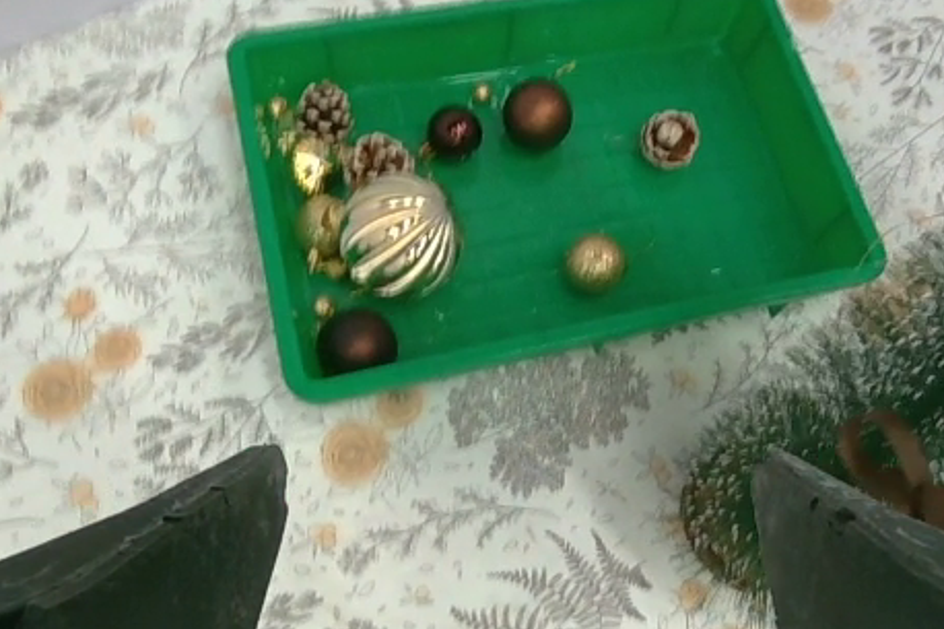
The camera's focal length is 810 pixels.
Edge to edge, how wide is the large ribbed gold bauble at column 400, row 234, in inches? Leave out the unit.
2.6
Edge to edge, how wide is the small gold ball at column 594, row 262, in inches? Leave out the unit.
1.5
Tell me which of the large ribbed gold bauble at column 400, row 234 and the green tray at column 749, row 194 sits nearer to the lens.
large ribbed gold bauble
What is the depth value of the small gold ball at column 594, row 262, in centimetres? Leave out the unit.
50.5
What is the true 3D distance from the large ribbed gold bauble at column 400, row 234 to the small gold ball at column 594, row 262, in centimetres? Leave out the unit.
12.4
